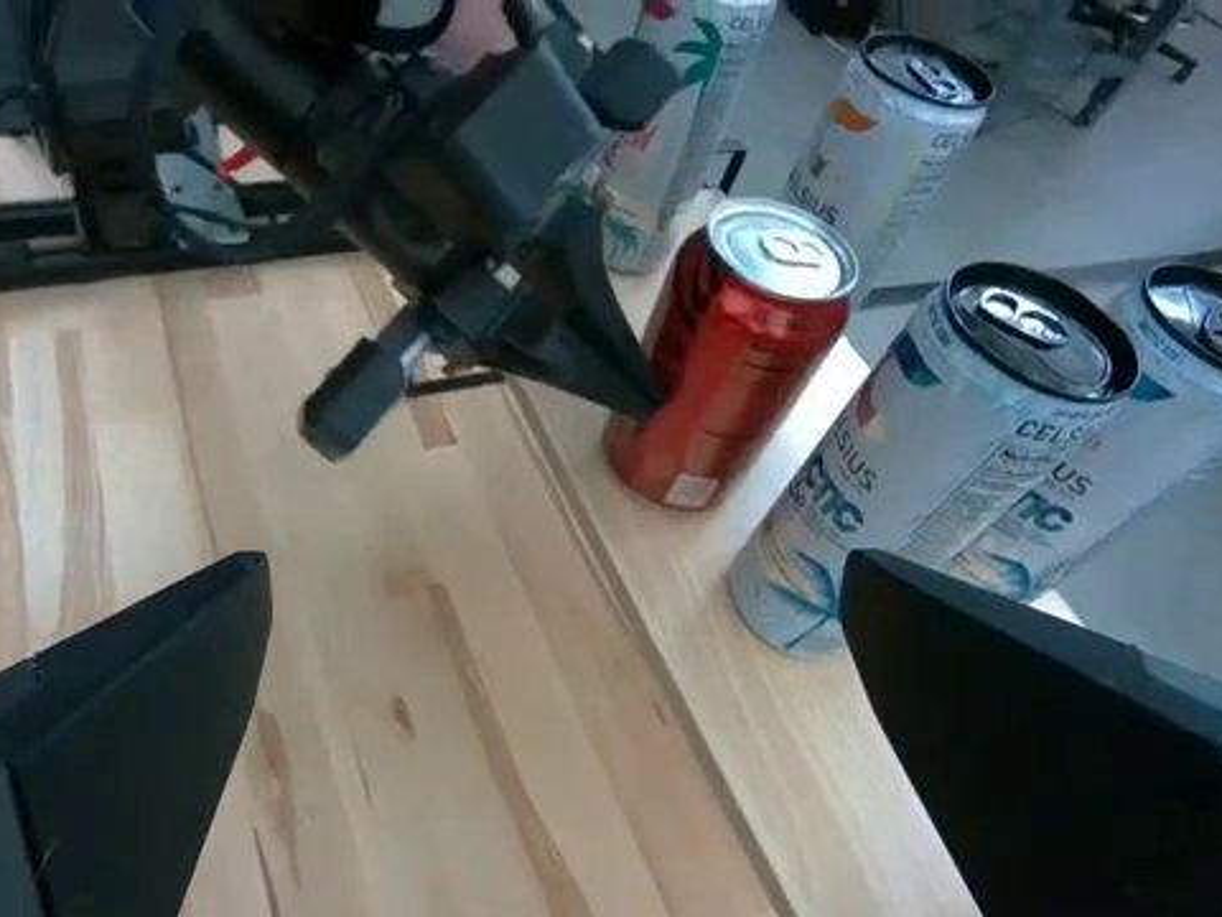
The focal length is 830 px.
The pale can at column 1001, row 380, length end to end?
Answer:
Roughly 15.8 cm.
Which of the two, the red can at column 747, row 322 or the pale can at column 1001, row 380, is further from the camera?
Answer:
The red can.
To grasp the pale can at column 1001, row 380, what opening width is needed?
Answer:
Roughly 5.4 cm.
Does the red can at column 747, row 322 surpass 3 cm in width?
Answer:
Yes.
